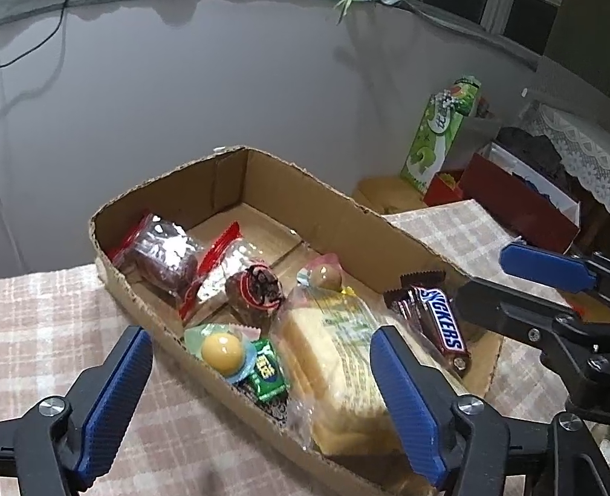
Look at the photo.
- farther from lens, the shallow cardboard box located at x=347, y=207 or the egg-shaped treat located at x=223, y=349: the shallow cardboard box
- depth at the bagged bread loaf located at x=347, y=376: 144 millimeters
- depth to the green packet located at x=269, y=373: 209 millimeters
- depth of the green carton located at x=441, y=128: 813 millimeters
